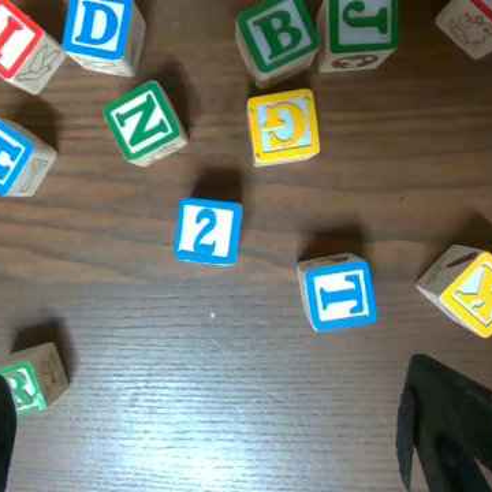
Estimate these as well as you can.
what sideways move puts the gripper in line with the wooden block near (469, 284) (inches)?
4.9 inches to the right

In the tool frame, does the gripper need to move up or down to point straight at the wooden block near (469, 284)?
down

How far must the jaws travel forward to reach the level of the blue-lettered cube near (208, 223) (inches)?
4.9 inches

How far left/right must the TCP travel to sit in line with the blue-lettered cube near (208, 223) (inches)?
0.2 inches to the right

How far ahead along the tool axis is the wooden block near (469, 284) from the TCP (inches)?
4.1 inches

